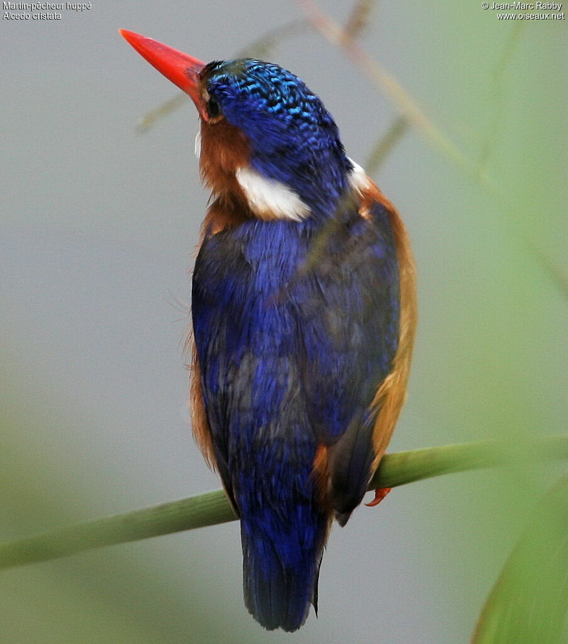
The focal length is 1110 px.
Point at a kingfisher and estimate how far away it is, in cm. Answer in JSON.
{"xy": [291, 318], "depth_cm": 18.3}
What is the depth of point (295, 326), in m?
0.182
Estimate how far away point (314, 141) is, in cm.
18.8
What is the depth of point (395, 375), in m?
0.187
